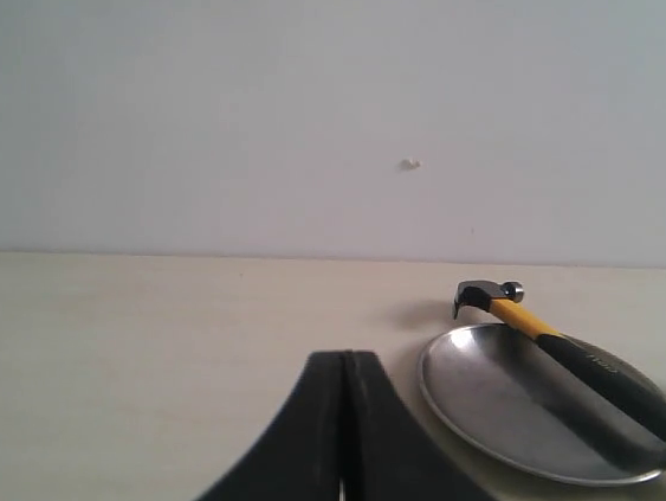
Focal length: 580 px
Prompt: Distance of the spot at <492, 422> from the lens? Roughly is fine. Tell me briefly.
Response: Roughly 454 millimeters from the viewpoint.

Prompt: Could you estimate how far the plate located at <496, 399> is from the camera? Roughly is fine. Tell me briefly.
Response: Roughly 481 millimeters.

Prompt: Looking at this photo, what's the depth of the spot at <297, 252>? Roughly is fine. Answer in a sentence.
Response: It's about 702 millimeters away.

Prompt: Which of the spot at <589, 276> and the spot at <108, 469> is the camera farther from? Answer in a sentence.
Response: The more distant is the spot at <589, 276>.

Prompt: Can you see whether the spot at <30, 275> or the spot at <377, 412> is farther from the camera? Answer in a sentence.
Response: The spot at <30, 275> is further away.

Prompt: Judging from the image, how far is the plate located at <496, 399> from the spot at <297, 252>? Roughly is fine. Tell me briefly.
Response: About 307 millimeters, straight-line.

Prompt: What's the depth of the spot at <275, 66> in this frame? Roughly is fine. Tell me briefly.
Response: Estimated at 603 millimeters.

Prompt: how far the spot at <377, 412> from the spot at <30, 275>
Roughly is fine. Tell me briefly.
Response: Straight line: 628 millimeters.

